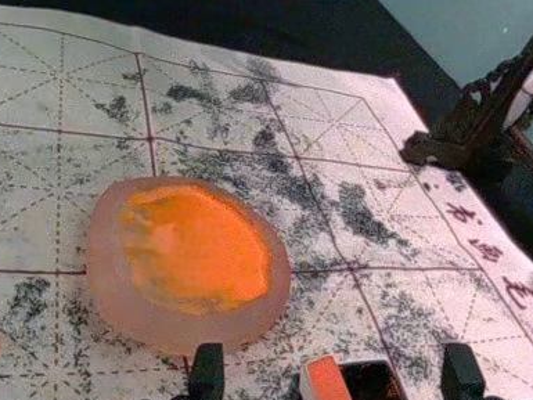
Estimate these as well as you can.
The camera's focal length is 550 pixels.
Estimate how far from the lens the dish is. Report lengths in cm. 22 centimetres
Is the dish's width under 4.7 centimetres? no
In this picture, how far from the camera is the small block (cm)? 15 centimetres
